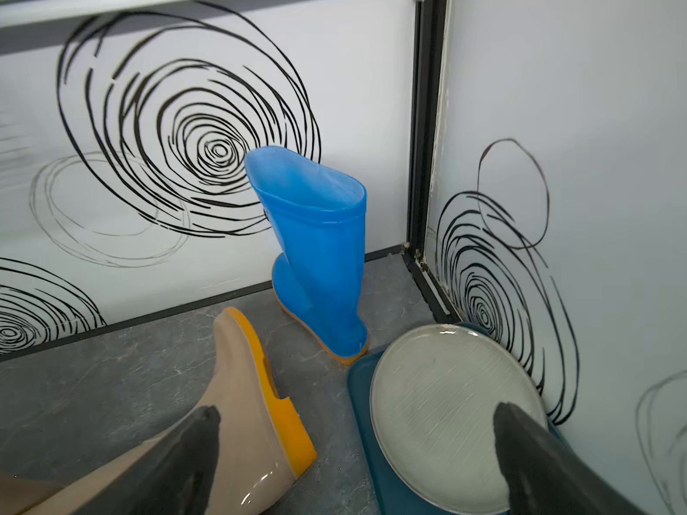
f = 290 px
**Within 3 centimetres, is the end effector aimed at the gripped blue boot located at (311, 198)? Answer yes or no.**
No

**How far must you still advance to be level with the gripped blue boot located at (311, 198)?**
188 millimetres

